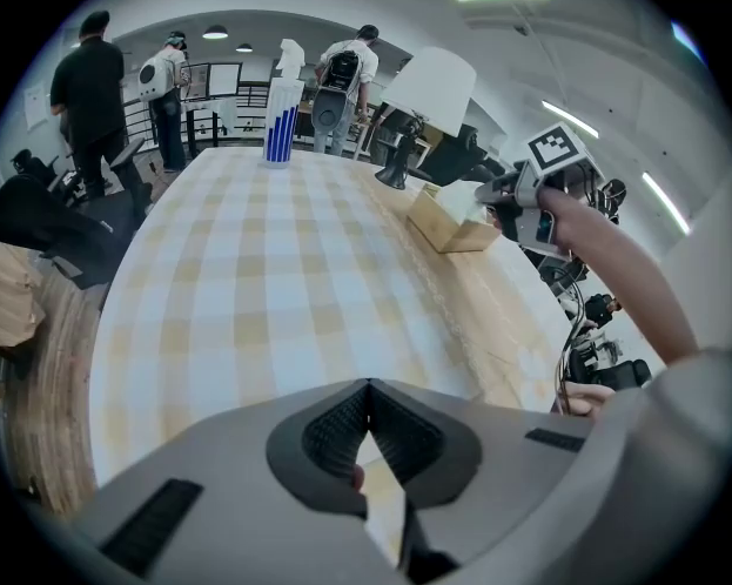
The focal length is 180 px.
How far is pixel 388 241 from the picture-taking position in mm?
281

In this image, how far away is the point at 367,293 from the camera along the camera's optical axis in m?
0.204

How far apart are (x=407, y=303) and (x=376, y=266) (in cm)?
6.5

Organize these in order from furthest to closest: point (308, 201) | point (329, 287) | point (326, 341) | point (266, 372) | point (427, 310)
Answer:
point (308, 201) > point (427, 310) > point (329, 287) > point (326, 341) > point (266, 372)

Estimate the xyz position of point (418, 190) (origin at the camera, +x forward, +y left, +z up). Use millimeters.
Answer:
(510, -169, 327)

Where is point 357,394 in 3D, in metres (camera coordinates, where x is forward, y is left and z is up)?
(0.091, 0.005, -0.057)

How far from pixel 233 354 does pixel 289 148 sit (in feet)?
1.297

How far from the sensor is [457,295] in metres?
0.264

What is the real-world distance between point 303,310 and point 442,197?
32.2 cm

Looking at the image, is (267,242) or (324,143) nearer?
(267,242)

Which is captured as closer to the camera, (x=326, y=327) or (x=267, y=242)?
(x=326, y=327)

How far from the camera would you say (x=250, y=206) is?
0.221 metres

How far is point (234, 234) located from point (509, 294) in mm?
527

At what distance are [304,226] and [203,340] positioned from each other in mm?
186

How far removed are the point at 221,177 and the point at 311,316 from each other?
1.073 ft

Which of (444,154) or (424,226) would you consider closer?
(424,226)

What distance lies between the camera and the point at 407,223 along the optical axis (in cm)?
34.2

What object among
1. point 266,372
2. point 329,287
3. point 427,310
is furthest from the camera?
point 427,310

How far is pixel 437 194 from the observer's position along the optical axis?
1.038 ft

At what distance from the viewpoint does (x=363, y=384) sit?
9.8 cm

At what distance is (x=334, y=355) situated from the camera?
150mm

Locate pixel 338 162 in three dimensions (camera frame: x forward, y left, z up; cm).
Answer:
(43.2, 7.6, 36.7)

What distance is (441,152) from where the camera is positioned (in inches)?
38.24
